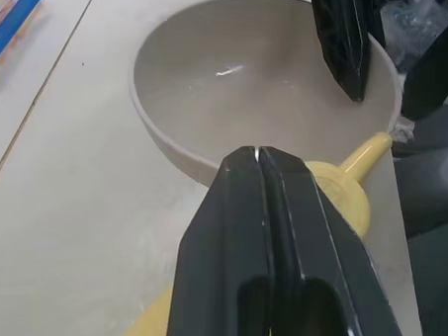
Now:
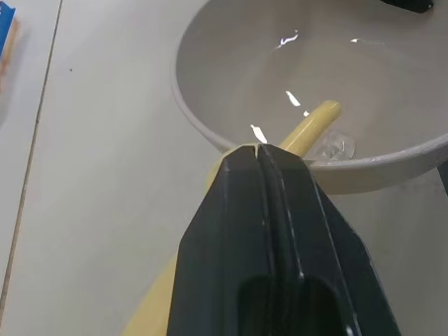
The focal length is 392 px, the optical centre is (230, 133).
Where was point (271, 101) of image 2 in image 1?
hidden
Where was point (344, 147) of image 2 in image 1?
hidden
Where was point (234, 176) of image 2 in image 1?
on the gripper
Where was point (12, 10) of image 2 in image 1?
out of view
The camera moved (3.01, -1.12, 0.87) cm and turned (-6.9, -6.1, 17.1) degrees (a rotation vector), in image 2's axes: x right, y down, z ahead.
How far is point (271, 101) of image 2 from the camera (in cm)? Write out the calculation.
Match in image 1: hidden, so can't triangulate
Depth: about 19.6 cm
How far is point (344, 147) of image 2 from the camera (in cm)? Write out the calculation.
Match in image 1: hidden, so can't triangulate
Depth: about 18.3 cm
